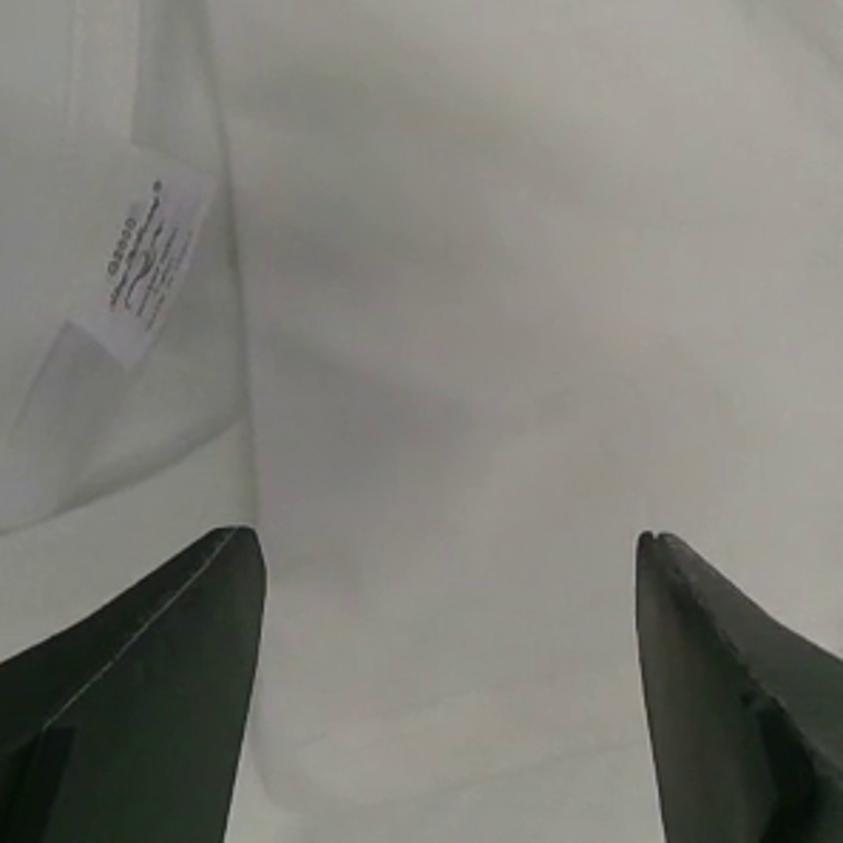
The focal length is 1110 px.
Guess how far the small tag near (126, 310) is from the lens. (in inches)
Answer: 7.4
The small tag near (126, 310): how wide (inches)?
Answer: 0.5
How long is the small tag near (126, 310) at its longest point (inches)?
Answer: 1.3
